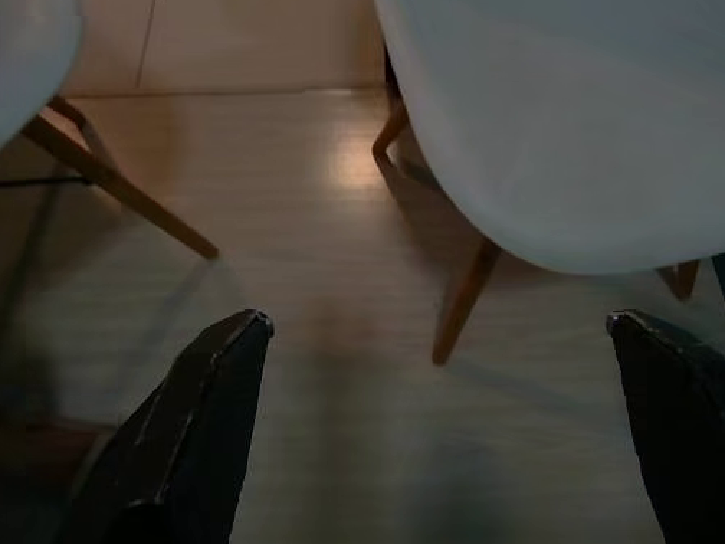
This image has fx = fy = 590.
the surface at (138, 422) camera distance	0.075 m
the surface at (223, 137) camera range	0.926 m
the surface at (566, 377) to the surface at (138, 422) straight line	0.788 m
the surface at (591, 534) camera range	0.757 m
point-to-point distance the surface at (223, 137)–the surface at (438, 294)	0.416 m
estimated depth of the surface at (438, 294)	0.828 m
